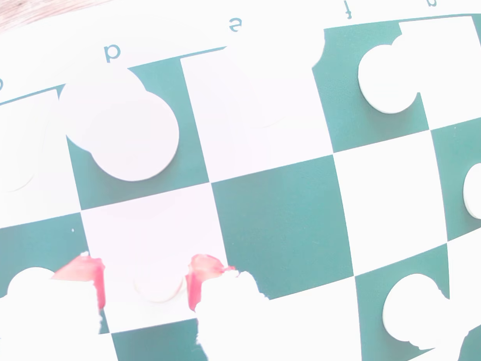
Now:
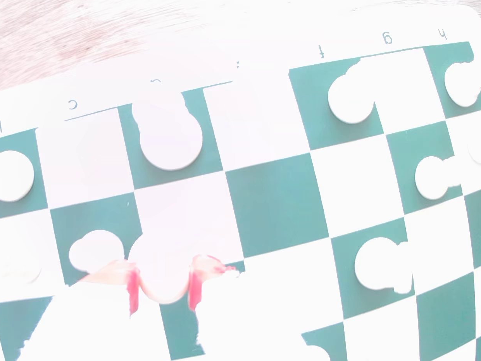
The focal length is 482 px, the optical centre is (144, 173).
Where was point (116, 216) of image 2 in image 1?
[57, 246]
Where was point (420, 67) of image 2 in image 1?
[470, 41]
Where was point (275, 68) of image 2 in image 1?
[286, 31]
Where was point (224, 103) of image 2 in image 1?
[212, 81]
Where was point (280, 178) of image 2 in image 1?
[291, 193]
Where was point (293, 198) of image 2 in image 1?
[308, 221]
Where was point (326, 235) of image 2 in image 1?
[349, 273]
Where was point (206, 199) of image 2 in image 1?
[184, 220]
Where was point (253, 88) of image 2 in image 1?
[254, 60]
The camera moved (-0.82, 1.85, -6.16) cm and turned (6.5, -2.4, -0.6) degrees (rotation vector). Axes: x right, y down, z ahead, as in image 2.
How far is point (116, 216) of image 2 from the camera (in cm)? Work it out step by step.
In image 1: (57, 246)
Lens distortion: small
Corrected for the turn = (57, 246) rotated by (-6.5, 2.4, 0.6) degrees = (75, 302)
Shift in y = 302 - 216 = 86 px
Pixels from centre = 302 - 173 = 129 px
Depth = (focal length * move down - pixels from centre * move ahead) / shift = (482 * 1.85 - 129 * (-6.16)) / 86 = (891.7 - (-794.64)) / 86 = 1686.34 / 86 = 19.6 cm
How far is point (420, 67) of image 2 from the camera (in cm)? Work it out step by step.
In image 1: (470, 41)
Lens distortion: too large to triangulate
Depth by eye ≈ 18.6 cm
